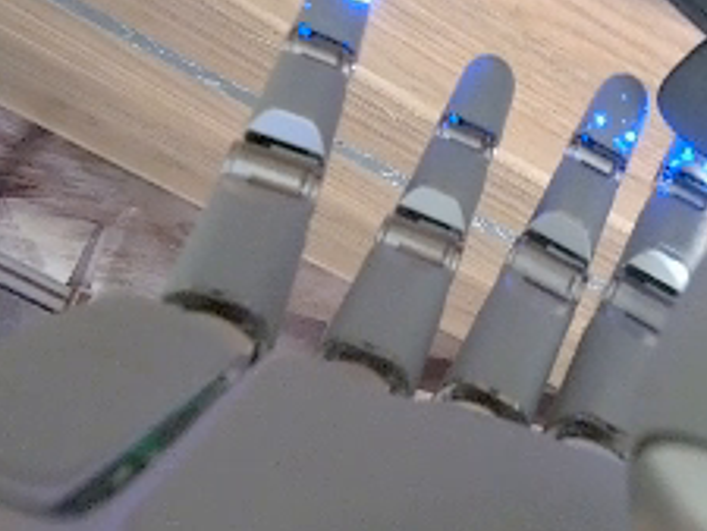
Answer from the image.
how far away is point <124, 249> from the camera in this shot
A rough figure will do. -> ~59 cm
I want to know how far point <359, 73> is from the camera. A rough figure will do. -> ~30 cm
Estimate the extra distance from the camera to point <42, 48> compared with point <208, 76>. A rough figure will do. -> ~8 cm
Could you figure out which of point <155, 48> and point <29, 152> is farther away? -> point <29, 152>
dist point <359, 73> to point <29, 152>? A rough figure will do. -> ~40 cm
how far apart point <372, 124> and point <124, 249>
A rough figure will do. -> ~31 cm
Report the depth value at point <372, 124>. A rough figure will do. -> ~34 cm
